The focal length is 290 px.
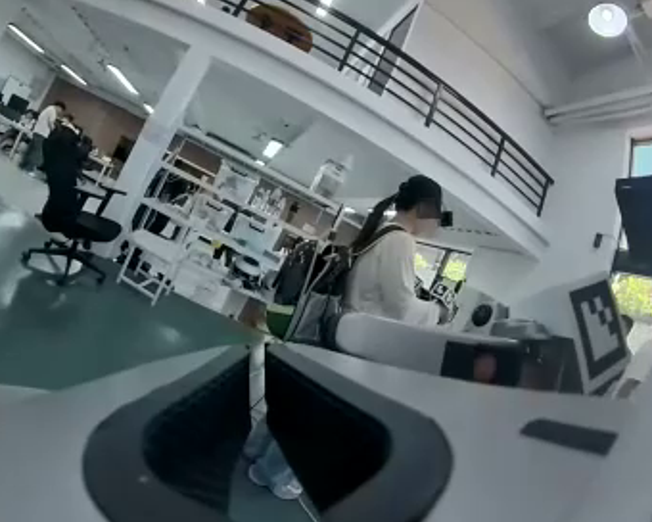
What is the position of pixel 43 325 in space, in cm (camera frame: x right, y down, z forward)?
(-153.8, 45.8, 117.6)

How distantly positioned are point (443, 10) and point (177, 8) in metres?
3.60

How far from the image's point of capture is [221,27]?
6.731ft

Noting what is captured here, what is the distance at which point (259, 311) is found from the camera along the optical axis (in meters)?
3.13

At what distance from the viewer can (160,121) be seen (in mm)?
2154

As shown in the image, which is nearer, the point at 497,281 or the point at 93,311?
the point at 93,311

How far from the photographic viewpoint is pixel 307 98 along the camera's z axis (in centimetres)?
255.5

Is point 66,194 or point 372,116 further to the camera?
point 372,116

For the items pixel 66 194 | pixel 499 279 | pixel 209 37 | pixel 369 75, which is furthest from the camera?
pixel 499 279

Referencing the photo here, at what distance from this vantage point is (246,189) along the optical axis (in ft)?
9.13

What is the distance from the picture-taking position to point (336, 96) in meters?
2.63

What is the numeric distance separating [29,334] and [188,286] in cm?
187.5

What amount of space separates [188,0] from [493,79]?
419.2 cm

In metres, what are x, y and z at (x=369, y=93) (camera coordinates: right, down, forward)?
(0.497, -1.646, 2.640)

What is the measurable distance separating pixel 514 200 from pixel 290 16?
11.713ft

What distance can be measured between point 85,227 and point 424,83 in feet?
12.56

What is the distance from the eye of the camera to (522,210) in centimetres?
364.0

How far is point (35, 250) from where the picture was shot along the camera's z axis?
1495mm

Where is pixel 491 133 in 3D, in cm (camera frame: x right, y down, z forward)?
(229.6, -158.4, 355.3)

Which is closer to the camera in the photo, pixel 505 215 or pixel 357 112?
pixel 357 112

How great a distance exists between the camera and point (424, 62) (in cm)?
321.1

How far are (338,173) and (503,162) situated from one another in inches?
95.02

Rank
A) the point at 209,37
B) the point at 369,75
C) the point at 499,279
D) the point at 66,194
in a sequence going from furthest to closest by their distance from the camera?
the point at 499,279
the point at 369,75
the point at 209,37
the point at 66,194
